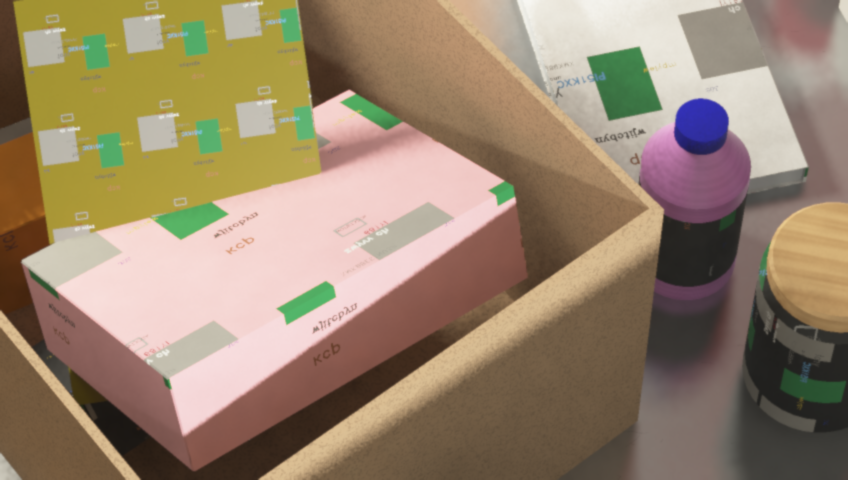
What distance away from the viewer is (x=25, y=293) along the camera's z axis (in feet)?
4.872

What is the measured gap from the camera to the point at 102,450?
1.196 m

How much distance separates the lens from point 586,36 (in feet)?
5.199

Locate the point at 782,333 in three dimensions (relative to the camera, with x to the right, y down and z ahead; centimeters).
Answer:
(19.6, 5.1, 137.3)

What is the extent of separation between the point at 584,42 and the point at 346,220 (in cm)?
32.3

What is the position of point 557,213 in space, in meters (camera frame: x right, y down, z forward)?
(0.073, -0.014, 1.368)

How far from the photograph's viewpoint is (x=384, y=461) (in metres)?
1.255

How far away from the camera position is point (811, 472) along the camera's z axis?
1.433m

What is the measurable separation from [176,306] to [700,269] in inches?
13.69

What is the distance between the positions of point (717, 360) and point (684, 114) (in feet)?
0.532

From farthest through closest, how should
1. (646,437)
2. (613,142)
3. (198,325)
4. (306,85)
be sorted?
(613,142), (646,437), (306,85), (198,325)

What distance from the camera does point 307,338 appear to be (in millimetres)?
1271

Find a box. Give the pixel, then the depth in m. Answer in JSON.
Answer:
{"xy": [279, 283], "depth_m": 1.277}

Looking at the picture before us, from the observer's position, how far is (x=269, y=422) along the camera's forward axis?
127.7 centimetres

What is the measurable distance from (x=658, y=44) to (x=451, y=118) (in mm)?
217

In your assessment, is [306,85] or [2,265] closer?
[306,85]

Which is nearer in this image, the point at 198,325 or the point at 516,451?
the point at 198,325

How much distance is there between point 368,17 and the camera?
1.436 metres
